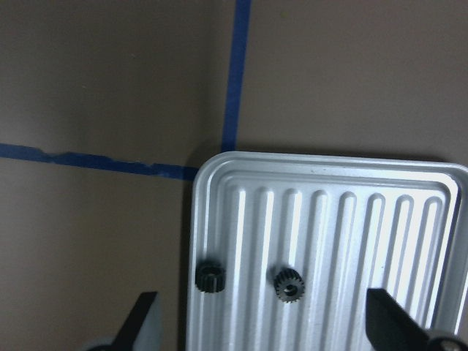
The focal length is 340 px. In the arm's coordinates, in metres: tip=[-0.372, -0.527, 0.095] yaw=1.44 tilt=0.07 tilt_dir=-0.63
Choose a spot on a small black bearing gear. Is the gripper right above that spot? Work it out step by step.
Small black bearing gear: at (288, 281)
Spot straight below the gripper: (256, 237)
Error right in the image ≈ 0.022 m
Error up in the image ≈ -0.029 m
Image right, in the arm's axes = (cos(yaw), sin(yaw)) = (cos(1.44), sin(1.44)) = (0.130, 0.991)
Image up, in the arm's axes = (-sin(yaw), cos(yaw)) = (-0.991, 0.130)
Move = error right · image right + error up · image up = 0.022 · (0.130, 0.991) + (-0.029) · (-0.991, 0.130) = (0.032, 0.018) m
Target = tip + move = (-0.372, -0.527) + (0.032, 0.018) = (-0.340, -0.509) m
Length of the move = √(0.032² + 0.018²) = 0.037 m
Lined up (within 0.02 m)? 0.037 ≥ 0.02, so no
